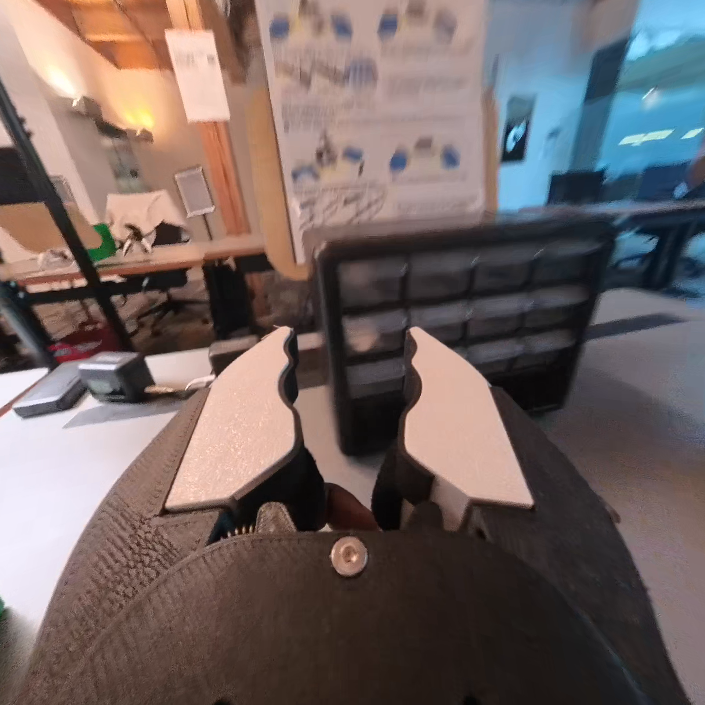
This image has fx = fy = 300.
[request] The black cabinet @ <458, 328> or the white poster board @ <378, 114>: which one is farther away from the camera?
[reply] the white poster board
[request] I want the depth gap: how far behind the pale table @ <76, 477> is pixel <536, 24>? Roughly is fine. Write numbers in words.
[reply] three thousand four hundred seventy-one millimetres
[request] Looking at this photo, what's the depth of pixel <582, 562>? Roughly is fine. Write numbers in words.
[reply] fifty-two millimetres
[request] Give me the depth of pixel <409, 338>. Roughly is fine. Write numbers in words.
[reply] one hundred twenty millimetres
